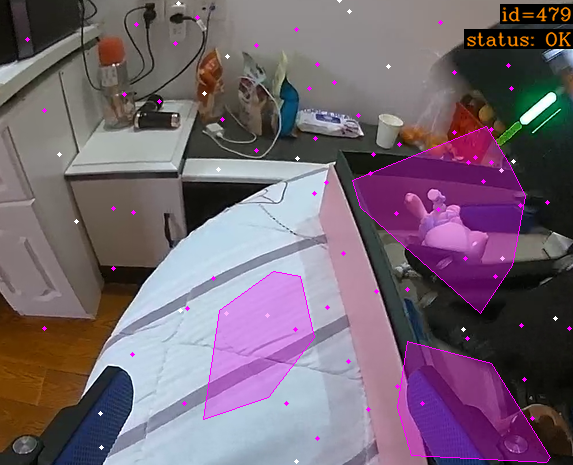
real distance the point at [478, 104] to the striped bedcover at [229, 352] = 1124 millimeters.
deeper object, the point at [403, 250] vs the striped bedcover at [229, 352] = The point at [403, 250].
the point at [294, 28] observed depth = 914 millimeters.
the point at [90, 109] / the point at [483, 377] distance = 1046 millimeters.
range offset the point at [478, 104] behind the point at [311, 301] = 756 millimeters.
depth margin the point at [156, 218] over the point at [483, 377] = 695 millimeters.
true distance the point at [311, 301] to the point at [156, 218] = 754 millimeters.
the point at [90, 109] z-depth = 854 millimeters.
